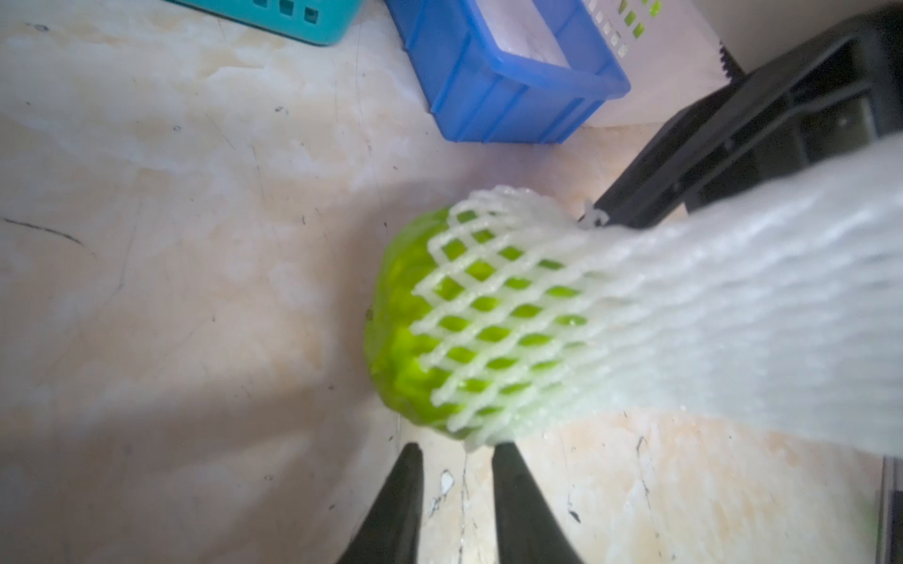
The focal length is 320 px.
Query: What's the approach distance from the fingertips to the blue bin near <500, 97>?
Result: 5.4 in more.
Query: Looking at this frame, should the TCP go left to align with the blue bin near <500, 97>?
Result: nope
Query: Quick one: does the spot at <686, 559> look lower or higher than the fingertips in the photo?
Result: In the photo, the spot at <686, 559> appears lower than the fingertips.
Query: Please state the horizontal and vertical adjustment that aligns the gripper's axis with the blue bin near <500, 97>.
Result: It's 0.9 in to the right and 3.6 in up in the gripper's frame.
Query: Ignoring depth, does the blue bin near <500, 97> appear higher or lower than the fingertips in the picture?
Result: The blue bin near <500, 97> is higher in the picture.
